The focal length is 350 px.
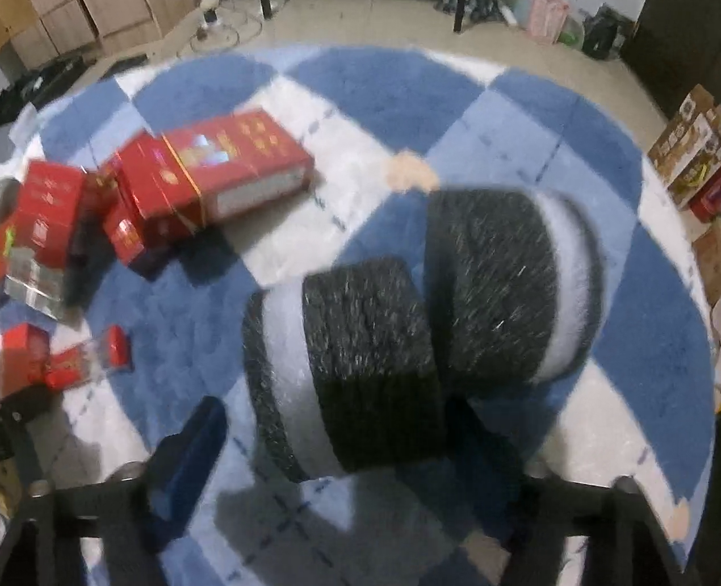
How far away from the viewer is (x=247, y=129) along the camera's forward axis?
18.0 cm

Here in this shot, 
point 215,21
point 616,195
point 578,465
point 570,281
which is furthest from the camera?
point 215,21

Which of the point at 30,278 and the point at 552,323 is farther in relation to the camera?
the point at 30,278

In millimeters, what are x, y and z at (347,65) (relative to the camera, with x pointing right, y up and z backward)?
(-7, 178, -241)

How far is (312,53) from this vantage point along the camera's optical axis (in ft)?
0.818

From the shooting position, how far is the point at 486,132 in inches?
8.37

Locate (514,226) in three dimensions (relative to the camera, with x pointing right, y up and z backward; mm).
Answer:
(48, 21, -103)

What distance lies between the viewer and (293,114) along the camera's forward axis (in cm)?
21.9

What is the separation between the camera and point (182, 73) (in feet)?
0.825

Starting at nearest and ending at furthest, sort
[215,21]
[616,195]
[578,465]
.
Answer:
[578,465]
[616,195]
[215,21]

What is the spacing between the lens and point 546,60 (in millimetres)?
1268

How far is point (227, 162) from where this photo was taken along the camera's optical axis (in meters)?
0.162

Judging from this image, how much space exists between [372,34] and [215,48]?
2.359 feet

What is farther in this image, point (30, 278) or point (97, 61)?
point (97, 61)

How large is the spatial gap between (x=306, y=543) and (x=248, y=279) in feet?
0.446

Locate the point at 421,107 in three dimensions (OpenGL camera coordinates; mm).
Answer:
(44, 126, -220)

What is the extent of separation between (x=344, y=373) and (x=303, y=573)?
11.9cm

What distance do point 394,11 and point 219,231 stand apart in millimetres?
1869

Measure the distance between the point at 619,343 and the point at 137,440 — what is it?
27.2 centimetres

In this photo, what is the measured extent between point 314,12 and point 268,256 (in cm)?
185.7

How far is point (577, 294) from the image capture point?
0.321 ft

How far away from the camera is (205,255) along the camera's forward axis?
0.185m
